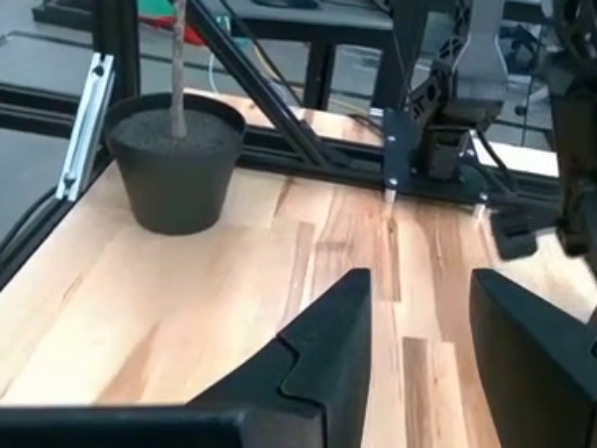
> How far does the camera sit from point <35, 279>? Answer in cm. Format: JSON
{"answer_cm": 46.1}
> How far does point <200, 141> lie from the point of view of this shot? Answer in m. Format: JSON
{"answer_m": 0.485}
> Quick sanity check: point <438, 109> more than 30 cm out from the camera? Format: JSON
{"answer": true}
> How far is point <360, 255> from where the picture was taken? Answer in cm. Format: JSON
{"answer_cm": 52.5}
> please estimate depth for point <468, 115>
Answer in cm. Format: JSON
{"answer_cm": 55.2}
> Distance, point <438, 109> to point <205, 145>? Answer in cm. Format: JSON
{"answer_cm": 24.6}
